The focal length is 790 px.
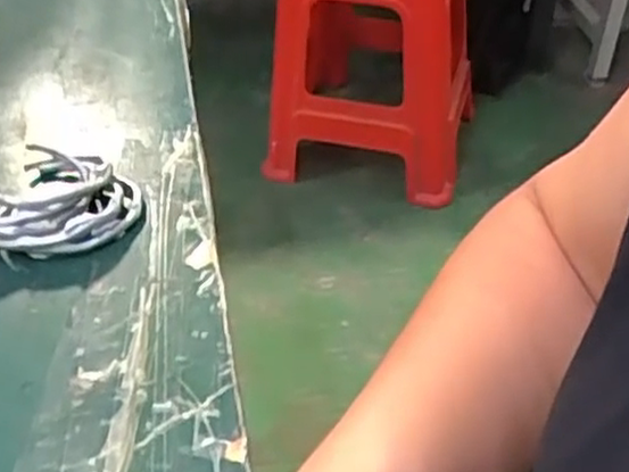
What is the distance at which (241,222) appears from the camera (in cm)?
149.8

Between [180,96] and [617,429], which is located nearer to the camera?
[617,429]

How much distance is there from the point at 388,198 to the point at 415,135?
13.0 cm

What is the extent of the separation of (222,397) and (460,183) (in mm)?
1286

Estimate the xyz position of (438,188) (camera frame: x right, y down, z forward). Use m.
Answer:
(0.243, -0.094, 1.532)

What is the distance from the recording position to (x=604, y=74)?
192.8 cm

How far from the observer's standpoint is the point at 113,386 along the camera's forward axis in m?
0.34

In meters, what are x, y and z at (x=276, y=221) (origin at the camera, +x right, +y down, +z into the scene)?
(-0.070, -0.029, 1.507)

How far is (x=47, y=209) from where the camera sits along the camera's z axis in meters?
0.40

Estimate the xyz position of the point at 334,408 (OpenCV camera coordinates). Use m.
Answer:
(0.033, 0.264, 1.243)

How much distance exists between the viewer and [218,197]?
1.56 meters

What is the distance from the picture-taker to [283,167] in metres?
1.55

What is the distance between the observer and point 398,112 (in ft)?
4.77

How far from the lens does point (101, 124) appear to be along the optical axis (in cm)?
47.0

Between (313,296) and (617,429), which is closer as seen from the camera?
(617,429)

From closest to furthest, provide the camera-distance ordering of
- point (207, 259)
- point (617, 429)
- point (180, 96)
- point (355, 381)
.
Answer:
1. point (617, 429)
2. point (207, 259)
3. point (180, 96)
4. point (355, 381)

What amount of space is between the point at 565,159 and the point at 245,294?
3.354 feet

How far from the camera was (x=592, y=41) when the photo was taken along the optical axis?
193.1 centimetres

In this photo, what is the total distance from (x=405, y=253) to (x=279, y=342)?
30.8 centimetres

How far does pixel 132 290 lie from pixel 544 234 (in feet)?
0.63

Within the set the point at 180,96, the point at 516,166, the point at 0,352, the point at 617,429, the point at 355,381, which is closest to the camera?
the point at 617,429

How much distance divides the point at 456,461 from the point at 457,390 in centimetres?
2.6

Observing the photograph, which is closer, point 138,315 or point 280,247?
point 138,315
